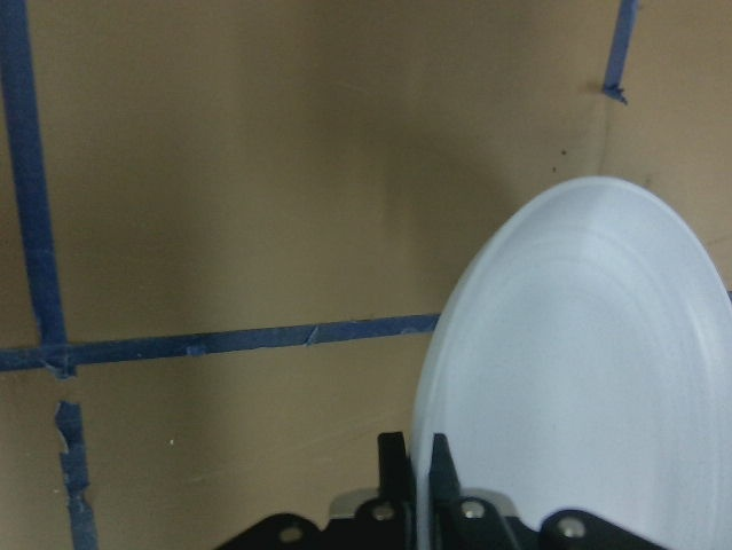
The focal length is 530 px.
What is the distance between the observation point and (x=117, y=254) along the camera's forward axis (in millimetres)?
206

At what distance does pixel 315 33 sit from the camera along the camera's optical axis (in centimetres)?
20.1

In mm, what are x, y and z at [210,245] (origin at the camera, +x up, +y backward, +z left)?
(12, -216, 63)

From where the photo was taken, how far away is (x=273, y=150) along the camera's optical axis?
0.210 metres

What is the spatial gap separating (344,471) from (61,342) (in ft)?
0.485

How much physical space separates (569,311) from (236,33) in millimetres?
162

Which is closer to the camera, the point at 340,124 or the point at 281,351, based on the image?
the point at 340,124

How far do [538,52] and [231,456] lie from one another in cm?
23.1

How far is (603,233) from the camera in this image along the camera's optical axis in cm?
19.5

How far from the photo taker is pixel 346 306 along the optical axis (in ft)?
0.799

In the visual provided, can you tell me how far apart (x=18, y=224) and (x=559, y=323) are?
0.670 ft

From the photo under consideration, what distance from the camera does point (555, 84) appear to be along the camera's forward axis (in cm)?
23.9

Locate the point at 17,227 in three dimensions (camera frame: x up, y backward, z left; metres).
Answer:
(0.017, -0.192, 0.125)

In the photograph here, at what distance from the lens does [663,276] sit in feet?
0.684

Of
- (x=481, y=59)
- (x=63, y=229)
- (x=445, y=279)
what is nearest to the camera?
(x=63, y=229)

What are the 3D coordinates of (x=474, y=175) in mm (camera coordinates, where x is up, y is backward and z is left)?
(45, -242, -50)

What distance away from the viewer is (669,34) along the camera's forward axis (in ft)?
0.816

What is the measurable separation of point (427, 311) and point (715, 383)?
126 millimetres

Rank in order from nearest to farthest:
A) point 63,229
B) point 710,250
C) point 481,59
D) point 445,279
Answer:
point 63,229 → point 481,59 → point 445,279 → point 710,250

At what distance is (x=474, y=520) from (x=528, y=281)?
105 millimetres

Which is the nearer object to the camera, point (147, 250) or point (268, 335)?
point (147, 250)

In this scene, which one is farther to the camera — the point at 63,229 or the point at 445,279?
the point at 445,279

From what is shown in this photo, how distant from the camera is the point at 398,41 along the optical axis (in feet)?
0.693
